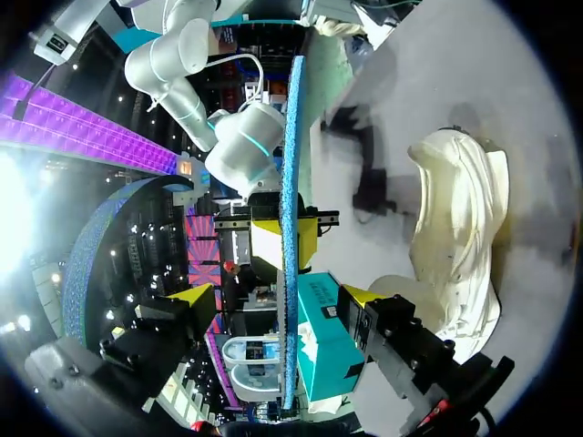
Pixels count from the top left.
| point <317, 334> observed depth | 366 mm |
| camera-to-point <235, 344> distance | 4549 mm |
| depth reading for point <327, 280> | 638 mm |
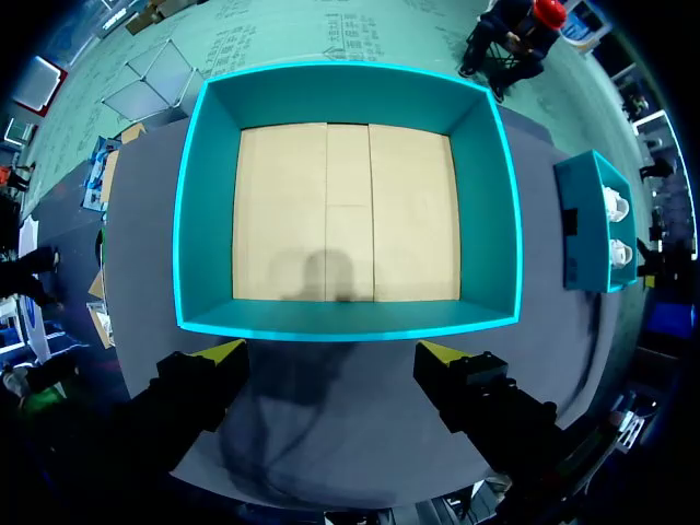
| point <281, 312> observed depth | 260 mm |
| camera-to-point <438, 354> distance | 87 mm |
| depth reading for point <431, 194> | 329 mm |
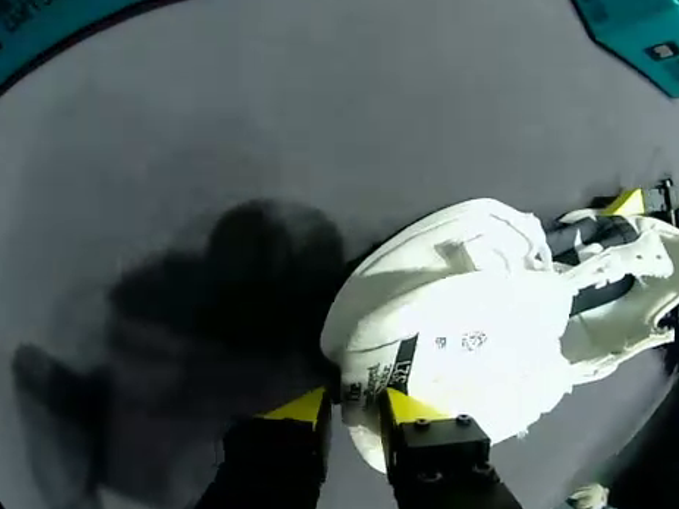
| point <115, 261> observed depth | 143 mm |
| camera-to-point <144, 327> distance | 149 mm |
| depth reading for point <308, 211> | 164 mm |
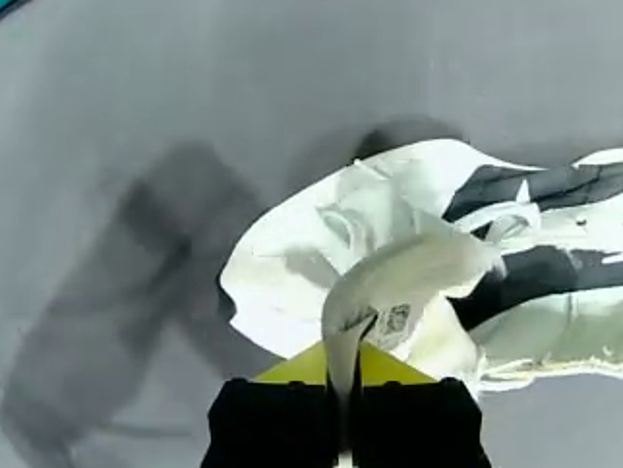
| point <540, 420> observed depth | 234 mm |
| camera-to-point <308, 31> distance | 211 mm |
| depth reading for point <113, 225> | 264 mm |
